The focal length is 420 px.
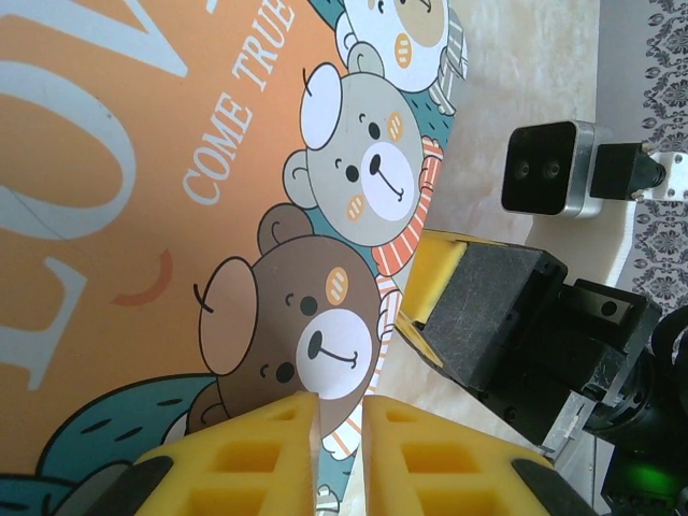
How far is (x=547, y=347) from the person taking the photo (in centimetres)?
16.3

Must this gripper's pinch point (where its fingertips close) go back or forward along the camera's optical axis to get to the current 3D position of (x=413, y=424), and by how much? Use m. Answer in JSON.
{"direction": "back", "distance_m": 0.018}

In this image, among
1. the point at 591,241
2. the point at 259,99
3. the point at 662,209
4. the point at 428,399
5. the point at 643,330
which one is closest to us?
the point at 259,99

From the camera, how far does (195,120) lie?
0.075 m

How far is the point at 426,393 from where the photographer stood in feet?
0.903

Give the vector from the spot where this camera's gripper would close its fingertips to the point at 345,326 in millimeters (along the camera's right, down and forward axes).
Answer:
(1, -18, 11)

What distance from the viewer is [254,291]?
8.7cm

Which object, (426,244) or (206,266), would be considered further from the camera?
(426,244)

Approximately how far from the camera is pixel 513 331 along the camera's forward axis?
171 millimetres

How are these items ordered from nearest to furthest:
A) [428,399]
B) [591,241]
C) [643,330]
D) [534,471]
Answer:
[534,471]
[643,330]
[591,241]
[428,399]

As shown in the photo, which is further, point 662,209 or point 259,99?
point 662,209

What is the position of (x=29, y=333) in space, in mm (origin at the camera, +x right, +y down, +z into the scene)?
(-44, 10, 60)

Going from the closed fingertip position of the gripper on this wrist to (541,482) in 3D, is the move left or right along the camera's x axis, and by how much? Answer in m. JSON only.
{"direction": "right", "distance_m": 0.028}

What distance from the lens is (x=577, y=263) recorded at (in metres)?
0.186

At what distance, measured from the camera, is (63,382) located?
2.51 inches

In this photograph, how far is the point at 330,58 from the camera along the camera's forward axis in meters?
0.096

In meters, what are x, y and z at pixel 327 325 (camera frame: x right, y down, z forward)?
(-0.002, 0.015, 0.101)

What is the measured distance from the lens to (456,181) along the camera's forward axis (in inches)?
11.09

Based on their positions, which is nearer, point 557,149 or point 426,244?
point 426,244

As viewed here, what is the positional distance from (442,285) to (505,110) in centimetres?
23.8

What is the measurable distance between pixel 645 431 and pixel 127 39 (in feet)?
0.835

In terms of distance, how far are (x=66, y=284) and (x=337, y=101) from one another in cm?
6.8

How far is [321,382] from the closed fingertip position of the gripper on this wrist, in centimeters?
1.0

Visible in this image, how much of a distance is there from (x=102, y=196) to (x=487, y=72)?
0.303 meters

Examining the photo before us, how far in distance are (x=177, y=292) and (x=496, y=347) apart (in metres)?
0.132

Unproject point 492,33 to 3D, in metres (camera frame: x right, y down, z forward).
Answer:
(0.113, -0.165, 0.303)
